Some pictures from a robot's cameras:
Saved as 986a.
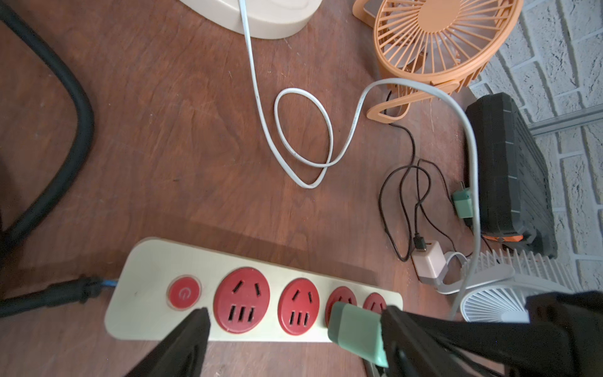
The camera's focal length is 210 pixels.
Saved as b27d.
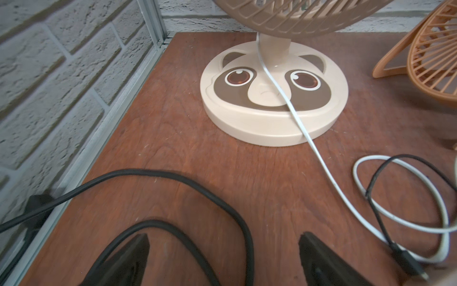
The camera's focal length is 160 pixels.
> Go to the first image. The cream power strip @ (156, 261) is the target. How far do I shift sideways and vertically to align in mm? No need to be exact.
Left 72 mm and up 10 mm.
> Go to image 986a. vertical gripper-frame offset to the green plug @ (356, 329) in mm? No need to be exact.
Down 62 mm.
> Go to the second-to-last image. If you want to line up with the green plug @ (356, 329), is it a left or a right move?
Right.
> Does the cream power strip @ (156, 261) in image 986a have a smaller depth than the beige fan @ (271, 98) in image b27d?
Yes.
